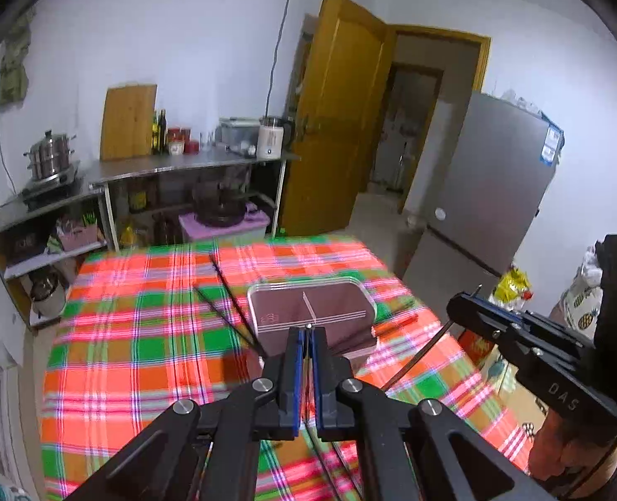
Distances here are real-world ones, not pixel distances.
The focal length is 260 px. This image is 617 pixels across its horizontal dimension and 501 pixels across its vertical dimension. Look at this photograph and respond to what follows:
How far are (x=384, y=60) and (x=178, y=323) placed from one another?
219.7cm

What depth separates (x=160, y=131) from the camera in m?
1.205

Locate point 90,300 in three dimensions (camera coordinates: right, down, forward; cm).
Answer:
(-42.0, 8.7, 35.2)

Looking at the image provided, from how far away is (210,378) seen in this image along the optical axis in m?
0.308

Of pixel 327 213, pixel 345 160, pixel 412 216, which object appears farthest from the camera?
pixel 412 216

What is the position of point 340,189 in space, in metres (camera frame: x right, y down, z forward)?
(0.268, -0.512, 2.094)

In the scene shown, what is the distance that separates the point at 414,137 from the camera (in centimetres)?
343.8

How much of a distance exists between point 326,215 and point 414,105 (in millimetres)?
2339

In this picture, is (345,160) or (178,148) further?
(345,160)

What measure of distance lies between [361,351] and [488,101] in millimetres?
1231

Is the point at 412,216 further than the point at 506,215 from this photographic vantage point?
Yes

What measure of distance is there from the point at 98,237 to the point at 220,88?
113.5 centimetres

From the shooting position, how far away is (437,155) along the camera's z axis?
2593 mm

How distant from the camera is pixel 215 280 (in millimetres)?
485

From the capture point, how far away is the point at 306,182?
1.773 m

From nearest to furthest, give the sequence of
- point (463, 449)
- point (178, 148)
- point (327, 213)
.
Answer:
point (463, 449), point (178, 148), point (327, 213)

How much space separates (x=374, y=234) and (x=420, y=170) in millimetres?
1144

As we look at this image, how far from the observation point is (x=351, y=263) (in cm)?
62.5

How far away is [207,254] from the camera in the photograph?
56.2 cm

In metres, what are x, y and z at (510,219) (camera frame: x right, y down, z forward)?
(0.907, -0.159, 0.885)

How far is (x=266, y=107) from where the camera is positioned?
1.618 meters

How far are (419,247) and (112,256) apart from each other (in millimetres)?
1338

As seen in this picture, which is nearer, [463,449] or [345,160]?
[463,449]
